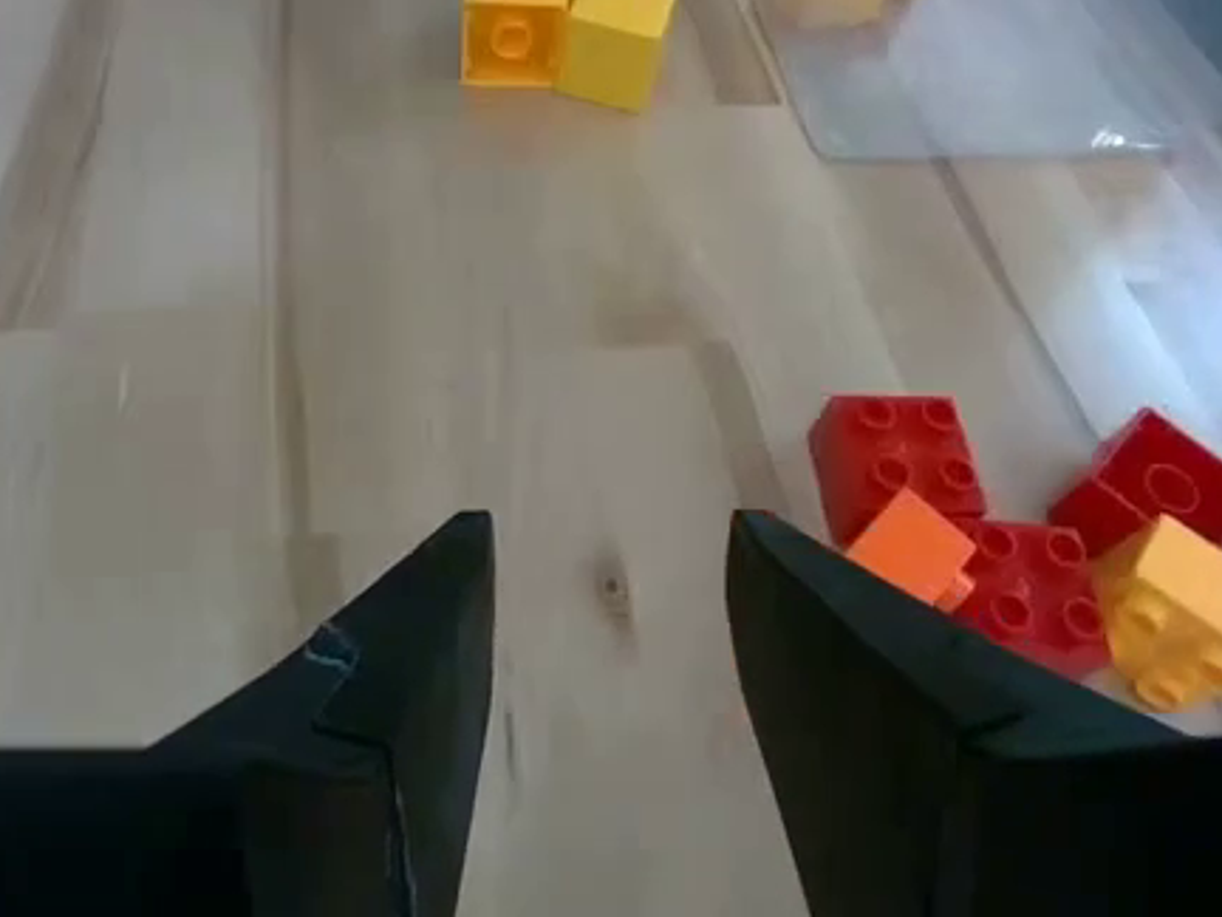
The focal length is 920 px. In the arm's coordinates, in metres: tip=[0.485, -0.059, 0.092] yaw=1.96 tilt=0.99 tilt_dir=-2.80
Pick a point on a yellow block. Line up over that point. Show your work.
Yellow block: at (1206, 621)
Spot straight below the gripper: (555, 774)
Offset right in the image ≈ 0.132 m
Offset up in the image ≈ 0.026 m
Image right, in the arm's axes = (cos(yaw), sin(yaw)) = (cos(1.96), sin(1.96)) = (-0.379, 0.925)
Image up, in the arm's axes = (-sin(yaw), cos(yaw)) = (-0.925, -0.379)
Move = offset right × image right + offset up × image up = 0.132 × (-0.379, 0.925) + 0.026 × (-0.925, -0.379) = (-0.074, 0.112) m
Target = tip + move = (0.485, -0.059) + (-0.074, 0.112) = (0.411, 0.053) m
Length of the move = √((-0.074)² + 0.112²) = 0.134 m
Lined up before moving (within 0.02 m)? 0.134 ≥ 0.02, so no
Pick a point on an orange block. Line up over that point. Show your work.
Orange block: at (909, 547)
Spot straight below the gripper: (555, 774)
Offset right in the image ≈ 0.070 m
Offset up in the image ≈ 0.039 m
Image right, in the arm's axes = (cos(yaw), sin(yaw)) = (cos(1.96), sin(1.96)) = (-0.379, 0.925)
Image up, in the arm's axes = (-sin(yaw), cos(yaw)) = (-0.925, -0.379)
Move = offset right × image right + offset up × image up = 0.070 × (-0.379, 0.925) + 0.039 × (-0.925, -0.379) = (-0.063, 0.050) m
Target = tip + move = (0.485, -0.059) + (-0.063, 0.050) = (0.422, -0.009) m
Length of the move = √((-0.063)² + 0.050²) = 0.080 m
Lined up before moving (within 0.02 m)? 0.080 ≥ 0.02, so no
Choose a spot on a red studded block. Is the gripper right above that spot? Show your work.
Red studded block: at (883, 440)
Spot straight below the gripper: (555, 774)
Offset right in the image ≈ 0.075 m
Offset up in the image ≈ 0.072 m
Image right, in the arm's axes = (cos(yaw), sin(yaw)) = (cos(1.96), sin(1.96)) = (-0.379, 0.925)
Image up, in the arm's axes = (-sin(yaw), cos(yaw)) = (-0.925, -0.379)
Move = offset right × image right + offset up × image up = 0.075 × (-0.379, 0.925) + 0.072 × (-0.925, -0.379) = (-0.095, 0.042) m
Target = tip + move = (0.485, -0.059) + (-0.095, 0.042) = (0.390, -0.017) m
Length of the move = √((-0.095)² + 0.042²) = 0.104 m
Lined up (within 0.02 m)? 0.104 ≥ 0.02, so no
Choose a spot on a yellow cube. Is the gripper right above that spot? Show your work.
Yellow cube: at (620, 15)
Spot straight below the gripper: (555, 774)
Offset right in the image ≈ 0.017 m
Offset up in the image ≈ 0.217 m
Image right, in the arm's axes = (cos(yaw), sin(yaw)) = (cos(1.96), sin(1.96)) = (-0.379, 0.925)
Image up, in the arm's axes = (-sin(yaw), cos(yaw)) = (-0.925, -0.379)
Move = offset right × image right + offset up × image up = 0.017 × (-0.379, 0.925) + 0.217 × (-0.925, -0.379) = (-0.207, -0.067) m
Target = tip + move = (0.485, -0.059) + (-0.207, -0.067) = (0.278, -0.126) m
Length of the move = √((-0.207)² + (-0.067)²) = 0.218 m
Lined up (within 0.02 m)? 0.218 ≥ 0.02, so no
